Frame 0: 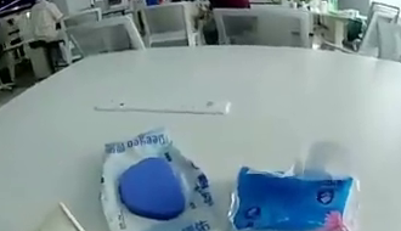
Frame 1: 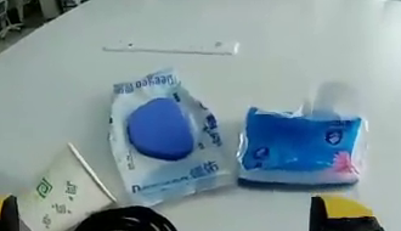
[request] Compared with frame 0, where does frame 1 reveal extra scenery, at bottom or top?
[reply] Bottom
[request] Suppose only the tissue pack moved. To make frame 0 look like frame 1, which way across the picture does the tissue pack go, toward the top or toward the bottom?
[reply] Toward the top
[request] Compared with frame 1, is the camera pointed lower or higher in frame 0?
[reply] Higher
